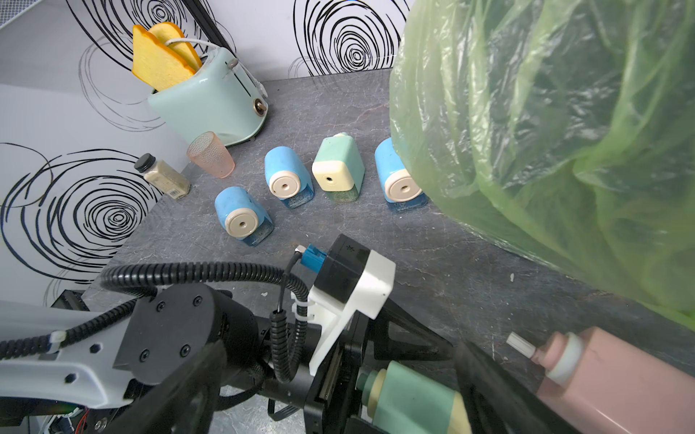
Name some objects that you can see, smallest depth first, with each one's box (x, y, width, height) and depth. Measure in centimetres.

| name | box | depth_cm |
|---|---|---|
| green plastic bag | [390, 0, 305, 330] | 9.6 |
| blue pencil sharpener | [375, 137, 53, 75] | 30.4 |
| blue pencil sharpener | [215, 187, 59, 60] | 36.8 |
| blue pencil sharpener | [265, 146, 49, 63] | 37.2 |
| bread slice | [149, 22, 53, 49] | 50.5 |
| pink plastic cup | [186, 132, 49, 46] | 51.1 |
| bread slice | [132, 25, 63, 67] | 51.2 |
| light green toaster | [148, 47, 120, 99] | 51.7 |

